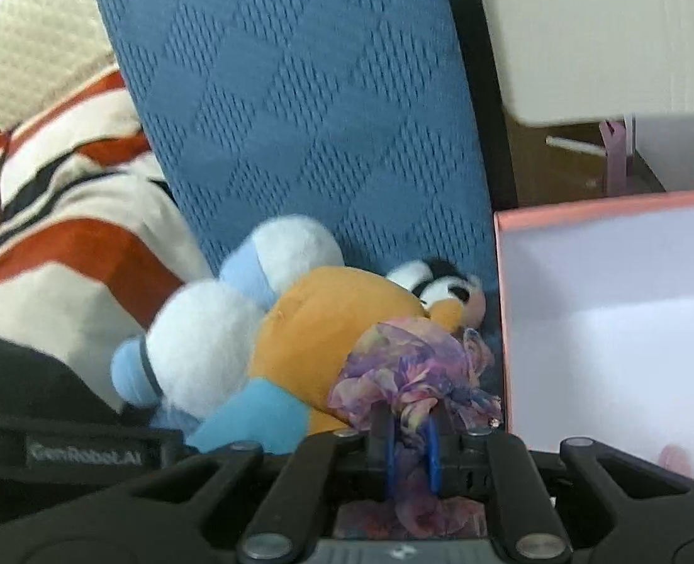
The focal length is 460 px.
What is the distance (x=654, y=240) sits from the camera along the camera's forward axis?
0.305m

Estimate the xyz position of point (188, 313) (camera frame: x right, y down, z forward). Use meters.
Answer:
(-0.136, 0.026, 0.379)

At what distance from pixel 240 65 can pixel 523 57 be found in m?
0.240

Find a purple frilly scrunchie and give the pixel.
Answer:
(411, 377)

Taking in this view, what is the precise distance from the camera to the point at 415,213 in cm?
41.9

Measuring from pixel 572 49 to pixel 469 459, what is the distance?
28.9 cm

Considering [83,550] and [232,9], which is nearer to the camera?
[83,550]

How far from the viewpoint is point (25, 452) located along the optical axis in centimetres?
12.1

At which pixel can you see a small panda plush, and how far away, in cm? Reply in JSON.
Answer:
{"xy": [442, 287], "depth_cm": 37.1}

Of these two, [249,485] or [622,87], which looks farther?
[622,87]

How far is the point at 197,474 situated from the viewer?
79mm

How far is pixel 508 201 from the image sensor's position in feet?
1.111

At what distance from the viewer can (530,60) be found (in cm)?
27.3

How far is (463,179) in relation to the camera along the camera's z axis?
1.229 ft

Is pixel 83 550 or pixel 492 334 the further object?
pixel 492 334

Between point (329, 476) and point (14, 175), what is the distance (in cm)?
97.7

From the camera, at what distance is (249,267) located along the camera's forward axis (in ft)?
1.333

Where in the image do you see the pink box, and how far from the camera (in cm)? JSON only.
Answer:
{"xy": [637, 202], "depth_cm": 29.2}

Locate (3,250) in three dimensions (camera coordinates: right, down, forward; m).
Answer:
(-0.534, -0.050, 0.568)

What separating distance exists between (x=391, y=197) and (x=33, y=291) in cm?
39.9
